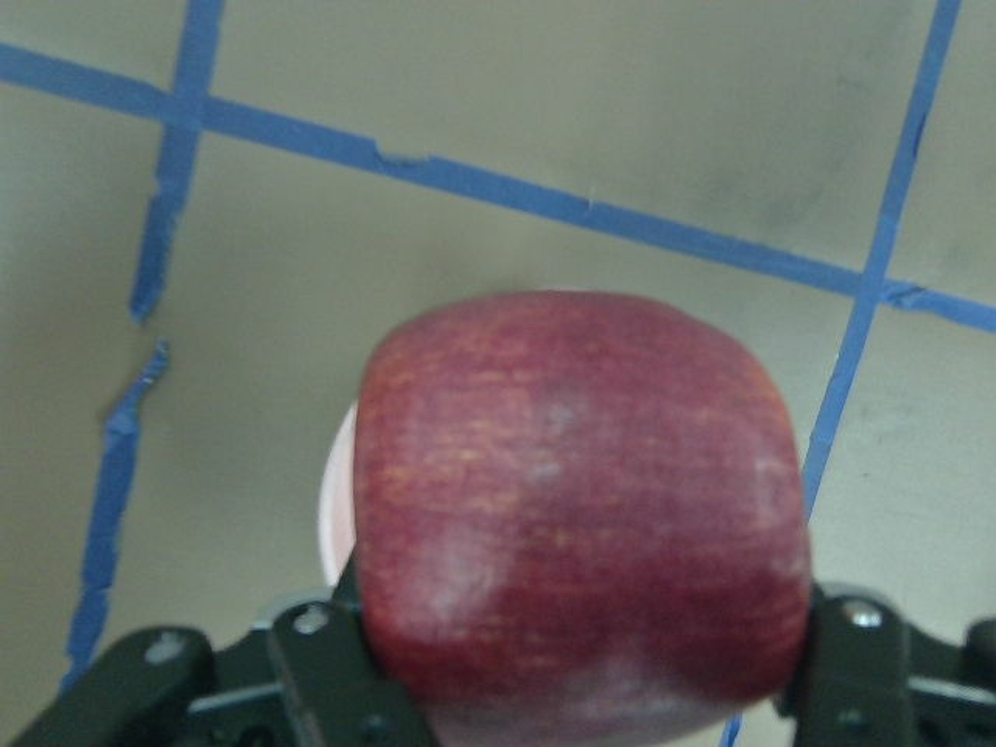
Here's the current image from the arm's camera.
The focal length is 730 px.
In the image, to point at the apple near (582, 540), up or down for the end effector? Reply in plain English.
Move up in the image.
